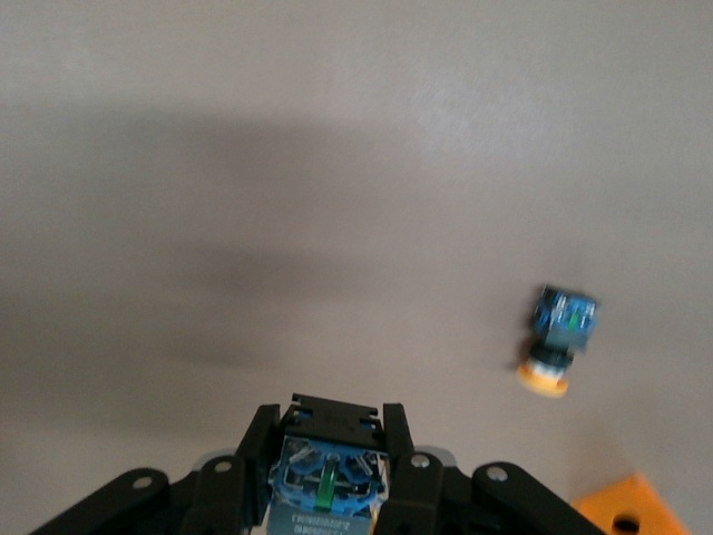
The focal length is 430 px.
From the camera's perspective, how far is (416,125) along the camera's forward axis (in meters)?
0.29

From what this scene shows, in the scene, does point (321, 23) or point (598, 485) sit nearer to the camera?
point (321, 23)

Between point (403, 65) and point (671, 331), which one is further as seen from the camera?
point (671, 331)

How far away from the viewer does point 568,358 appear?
0.32 meters

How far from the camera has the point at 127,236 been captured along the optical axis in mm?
318

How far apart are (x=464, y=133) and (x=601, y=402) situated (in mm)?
256

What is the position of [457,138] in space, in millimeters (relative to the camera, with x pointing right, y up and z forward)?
(67, 89, 294)

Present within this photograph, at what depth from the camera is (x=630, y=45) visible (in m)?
0.28

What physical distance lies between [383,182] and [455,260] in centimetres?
7.9

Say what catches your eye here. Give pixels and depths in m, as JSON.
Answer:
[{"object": "orange cube", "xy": [626, 515], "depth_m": 0.366}, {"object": "yellow-capped button", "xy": [556, 337], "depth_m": 0.312}, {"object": "brown table", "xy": [280, 167], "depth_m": 0.301}]

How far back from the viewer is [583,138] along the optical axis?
294 mm

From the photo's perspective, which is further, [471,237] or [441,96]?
[471,237]

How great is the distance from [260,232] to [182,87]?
10.9 cm

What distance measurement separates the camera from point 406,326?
1.115 ft

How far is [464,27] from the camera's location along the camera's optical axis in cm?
27.2

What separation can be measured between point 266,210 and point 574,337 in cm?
24.2

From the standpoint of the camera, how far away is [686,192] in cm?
30.5

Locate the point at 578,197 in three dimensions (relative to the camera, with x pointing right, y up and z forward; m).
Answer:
(0.157, 0.051, 0.307)
